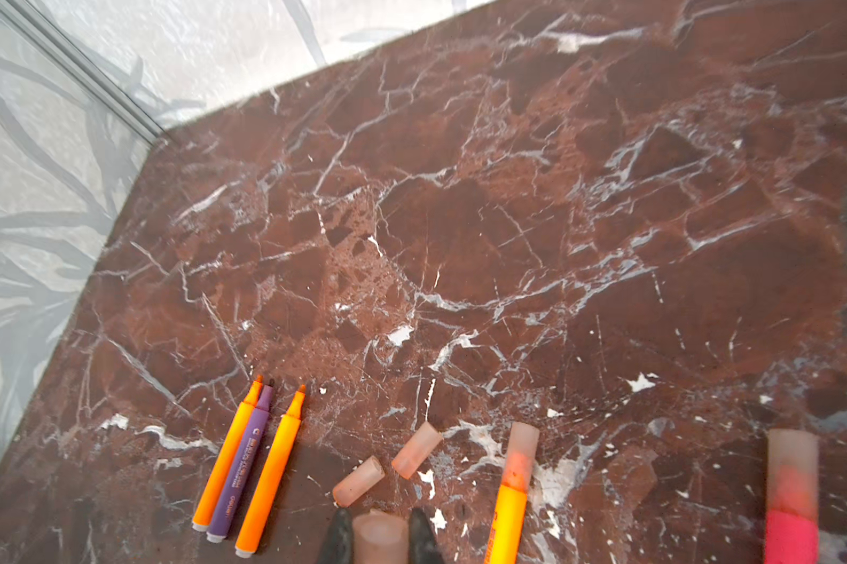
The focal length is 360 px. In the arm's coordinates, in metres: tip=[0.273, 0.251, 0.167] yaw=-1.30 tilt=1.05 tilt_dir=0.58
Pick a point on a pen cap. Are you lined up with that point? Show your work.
Pen cap: at (378, 562)
Spot straight below the gripper: (369, 524)
Error right in the image ≈ 0.005 m
Error up in the image ≈ -0.008 m
Image right, in the arm's axes = (cos(yaw), sin(yaw)) = (cos(-1.30), sin(-1.30)) = (0.267, -0.964)
Image up, in the arm's axes = (-sin(yaw), cos(yaw)) = (0.964, 0.267)
Move = error right × image right + error up × image up = 0.005 × (0.267, -0.964) + (-0.008) × (0.964, 0.267) = (-0.006, -0.007) m
Goal = tip + move = (0.273, 0.251) + (-0.006, -0.007) = (0.267, 0.244) m
Distance to move = √((-0.006)² + (-0.007)²) = 0.009 m
Lined up (within 0.02 m)? 0.009 < 0.02, so yes
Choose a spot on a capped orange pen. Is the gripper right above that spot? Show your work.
Capped orange pen: at (506, 523)
Spot straight below the gripper: (369, 524)
Error right in the image ≈ 0.012 m
Error up in the image ≈ 0.001 m
Image right, in the arm's axes = (cos(yaw), sin(yaw)) = (cos(-1.30), sin(-1.30)) = (0.267, -0.964)
Image up, in the arm's axes = (-sin(yaw), cos(yaw)) = (0.964, 0.267)
Move = error right × image right + error up × image up = 0.012 × (0.267, -0.964) + 0.001 × (0.964, 0.267) = (0.004, -0.011) m
Goal = tip + move = (0.273, 0.251) + (0.004, -0.011) = (0.277, 0.240) m
Distance to move = √(0.004² + (-0.011)²) = 0.012 m
Lined up (within 0.02 m)? 0.012 < 0.02, so yes
